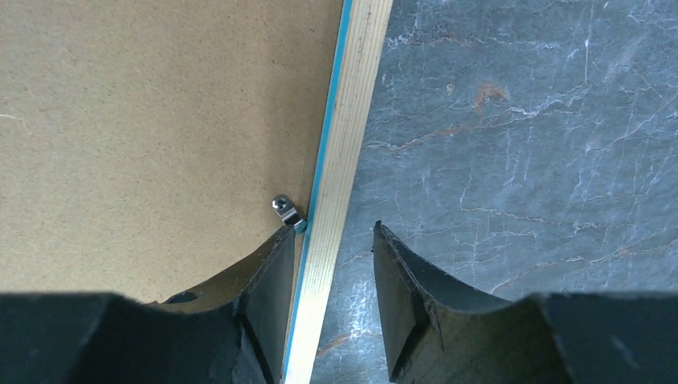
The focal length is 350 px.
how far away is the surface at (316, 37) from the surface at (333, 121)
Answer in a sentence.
Going straight from the surface at (333, 121) to the surface at (316, 37) covers 32 mm.
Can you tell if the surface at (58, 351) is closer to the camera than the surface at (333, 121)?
Yes
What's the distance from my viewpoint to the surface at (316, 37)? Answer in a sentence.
In this image, the depth of the surface at (316, 37) is roughly 128 mm.
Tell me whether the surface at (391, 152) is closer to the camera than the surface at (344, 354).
Yes
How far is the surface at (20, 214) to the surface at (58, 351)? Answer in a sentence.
In the real scene, the surface at (20, 214) and the surface at (58, 351) are separated by 133 mm, point to point.
